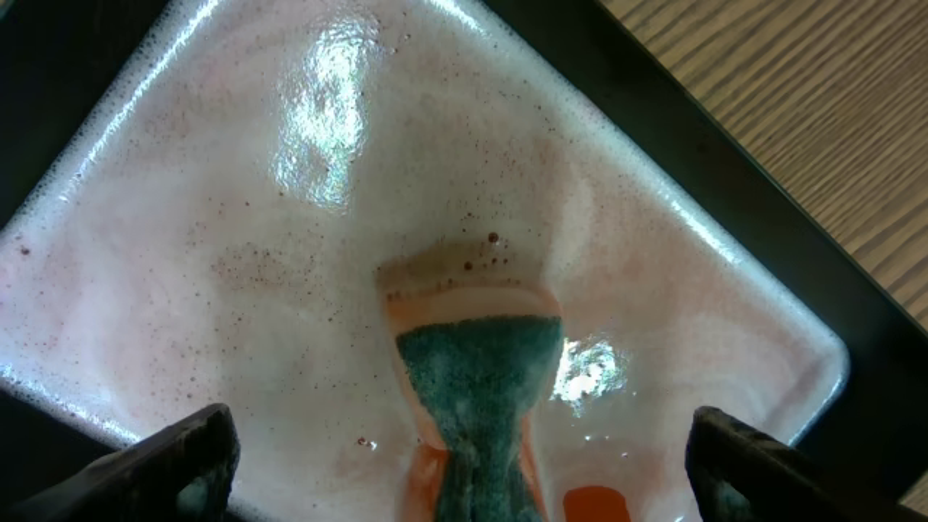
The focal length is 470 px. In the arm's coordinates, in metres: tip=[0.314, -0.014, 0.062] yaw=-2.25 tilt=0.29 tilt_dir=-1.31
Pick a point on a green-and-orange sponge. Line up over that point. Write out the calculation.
Green-and-orange sponge: pixel (479, 392)
Going straight down, the gripper lands at: (441, 374)
Gap right in the picture ≈ 0.009 m
Gap up in the picture ≈ -0.003 m
Picture right, in the arm's axes = (cos(yaw), sin(yaw)) = (cos(-2.25), sin(-2.25)) = (-0.628, -0.778)
Picture up, in the arm's axes = (-sin(yaw), cos(yaw)) = (0.778, -0.628)
Move = gap right × picture right + gap up × picture up = 0.009 × (-0.628, -0.778) + (-0.003) × (0.778, -0.628) = (-0.008, -0.005) m
Target = tip + move = (0.314, -0.014) + (-0.008, -0.005) = (0.306, -0.019) m
Length of the move = √((-0.008)² + (-0.005)²) = 0.009 m
Lined up before the move (within 0.02 m)? 0.009 < 0.02, so yes
